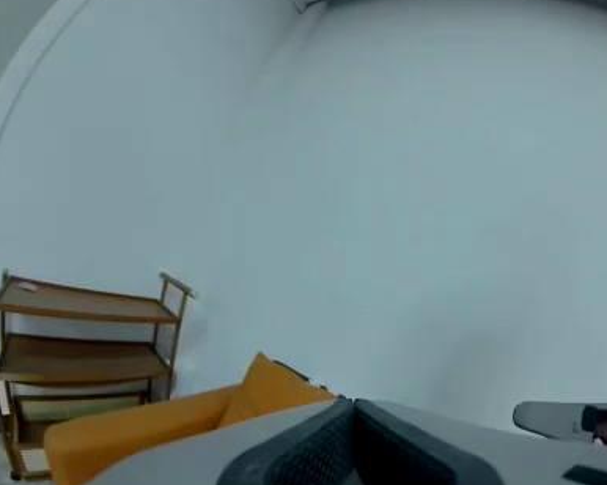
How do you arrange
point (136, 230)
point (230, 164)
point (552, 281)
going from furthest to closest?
point (230, 164)
point (136, 230)
point (552, 281)

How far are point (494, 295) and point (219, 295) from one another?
40.52 inches

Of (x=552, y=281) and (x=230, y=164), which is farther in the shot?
(x=230, y=164)

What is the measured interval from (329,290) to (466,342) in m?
0.438

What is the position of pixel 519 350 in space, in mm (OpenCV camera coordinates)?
(540, 259, 406)

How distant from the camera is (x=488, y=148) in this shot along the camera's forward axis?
1.957 ft

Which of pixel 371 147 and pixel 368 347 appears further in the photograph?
pixel 371 147

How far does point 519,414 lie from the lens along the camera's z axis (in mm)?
122

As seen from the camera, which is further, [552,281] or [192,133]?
[192,133]

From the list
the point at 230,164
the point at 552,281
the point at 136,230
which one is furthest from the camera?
the point at 230,164

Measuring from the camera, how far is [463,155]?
0.635 meters

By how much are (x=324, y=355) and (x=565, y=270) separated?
753 mm

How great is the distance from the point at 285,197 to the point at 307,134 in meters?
0.292

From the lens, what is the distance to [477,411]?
40.9 centimetres

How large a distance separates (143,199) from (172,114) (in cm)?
38.9

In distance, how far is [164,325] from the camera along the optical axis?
3.369ft

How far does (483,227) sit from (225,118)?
4.125 feet

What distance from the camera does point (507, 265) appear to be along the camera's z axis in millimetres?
489

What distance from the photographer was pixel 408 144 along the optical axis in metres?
0.746

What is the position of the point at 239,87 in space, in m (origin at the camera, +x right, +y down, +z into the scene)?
(-0.359, -0.831, 1.207)

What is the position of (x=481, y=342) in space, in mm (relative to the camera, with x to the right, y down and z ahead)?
(454, 249, 466)

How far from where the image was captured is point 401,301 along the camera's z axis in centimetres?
61.7

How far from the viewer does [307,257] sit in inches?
32.63
